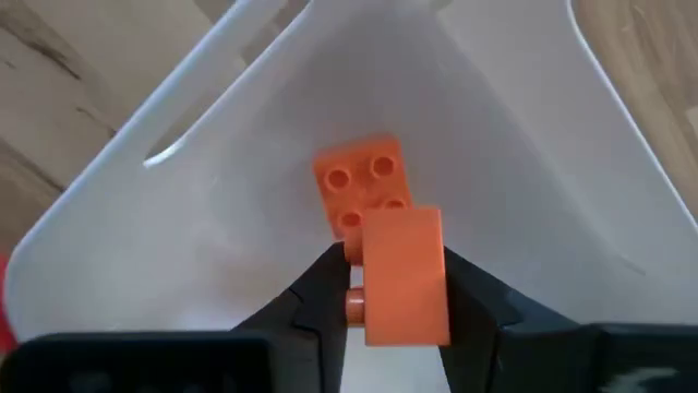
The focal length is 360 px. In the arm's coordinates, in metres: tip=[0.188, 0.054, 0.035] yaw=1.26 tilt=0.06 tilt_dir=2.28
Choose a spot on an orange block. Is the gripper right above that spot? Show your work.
Orange block: at (405, 276)
Going straight down, the gripper lands at: (389, 258)
Error right in the picture ≈ 0.000 m
Error up in the picture ≈ 0.009 m (measured parallel to the ground, though from here the point appears below the landing spot)
Picture right, in the arm's axes = (cos(yaw), sin(yaw)) = (cos(1.26), sin(1.26)) = (0.306, 0.952)
Picture up, in the arm's axes = (-sin(yaw), cos(yaw)) = (-0.952, 0.306)
Move = error right × picture right + error up × picture up = 0.000 × (0.306, 0.952) + 0.009 × (-0.952, 0.306) = (-0.009, 0.003) m
Goal = tip + move = (0.188, 0.054) + (-0.009, 0.003) = (0.179, 0.057) m
Distance to move = √((-0.009)² + 0.003²) = 0.009 m
Lined up (within 0.02 m)? 0.009 < 0.02, so yes
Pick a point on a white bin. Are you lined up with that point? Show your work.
White bin: at (567, 164)
Going straight down, the gripper lands at: (389, 258)
Error right in the picture ≈ 0.086 m
Error up in the picture ≈ 0.017 m
Picture right, in the arm's axes = (cos(yaw), sin(yaw)) = (cos(1.26), sin(1.26)) = (0.306, 0.952)
Picture up, in the arm's axes = (-sin(yaw), cos(yaw)) = (-0.952, 0.306)
Move = error right × picture right + error up × picture up = 0.086 × (0.306, 0.952) + 0.017 × (-0.952, 0.306) = (0.010, 0.087) m
Goal = tip + move = (0.188, 0.054) + (0.010, 0.087) = (0.198, 0.141) m
Distance to move = √(0.010² + 0.087²) = 0.088 m
Lined up (within 0.02 m)? 0.088 ≥ 0.02, so no
